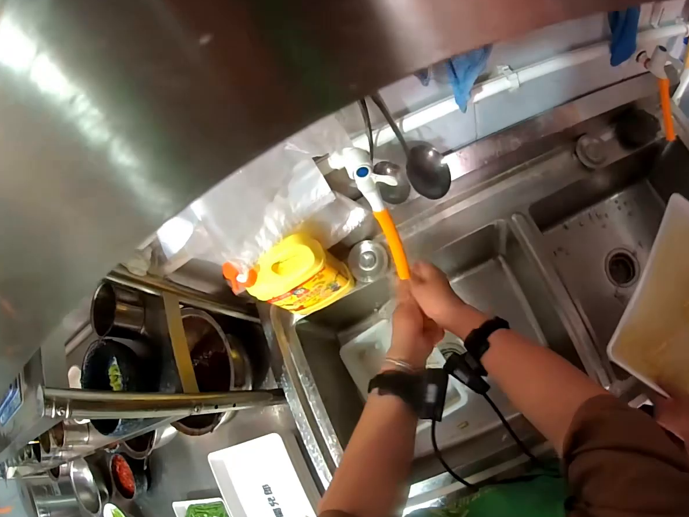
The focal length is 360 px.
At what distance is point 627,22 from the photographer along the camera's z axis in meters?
0.32

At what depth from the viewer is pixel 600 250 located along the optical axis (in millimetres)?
783

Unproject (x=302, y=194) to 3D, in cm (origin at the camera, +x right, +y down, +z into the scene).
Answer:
(-6.1, -9.0, 50.2)

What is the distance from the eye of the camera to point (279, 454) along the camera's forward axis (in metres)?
0.69

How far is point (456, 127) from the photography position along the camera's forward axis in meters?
0.57

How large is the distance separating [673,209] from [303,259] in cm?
65.8

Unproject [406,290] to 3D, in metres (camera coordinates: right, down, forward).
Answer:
(0.095, 0.048, 0.542)

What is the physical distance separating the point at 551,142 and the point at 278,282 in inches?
23.96

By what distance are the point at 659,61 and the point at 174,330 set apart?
3.033 feet

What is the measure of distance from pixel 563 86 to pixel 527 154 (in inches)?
6.58

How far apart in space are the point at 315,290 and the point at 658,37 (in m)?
0.84

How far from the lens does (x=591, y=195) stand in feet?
2.90

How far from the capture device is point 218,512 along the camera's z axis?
29.67 inches

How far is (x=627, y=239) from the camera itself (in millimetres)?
729

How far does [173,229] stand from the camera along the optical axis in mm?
440

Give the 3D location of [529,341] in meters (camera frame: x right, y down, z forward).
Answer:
(0.230, 0.105, 0.399)

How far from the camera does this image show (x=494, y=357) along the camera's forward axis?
410mm

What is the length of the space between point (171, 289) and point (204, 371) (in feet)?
1.20
